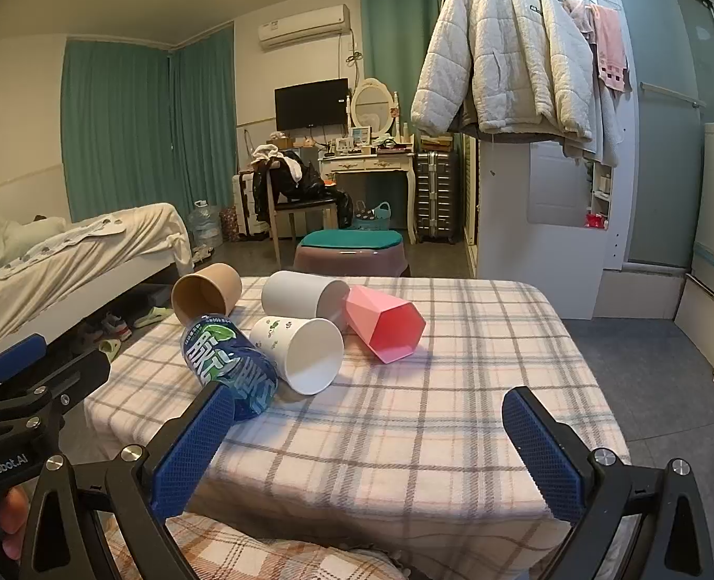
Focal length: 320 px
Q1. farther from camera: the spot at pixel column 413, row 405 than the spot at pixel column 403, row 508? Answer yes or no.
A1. Yes.

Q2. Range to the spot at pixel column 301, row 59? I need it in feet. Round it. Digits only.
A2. 8

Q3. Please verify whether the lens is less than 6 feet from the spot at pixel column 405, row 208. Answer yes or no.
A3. No.

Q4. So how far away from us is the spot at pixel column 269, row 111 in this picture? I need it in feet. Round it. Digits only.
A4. 9

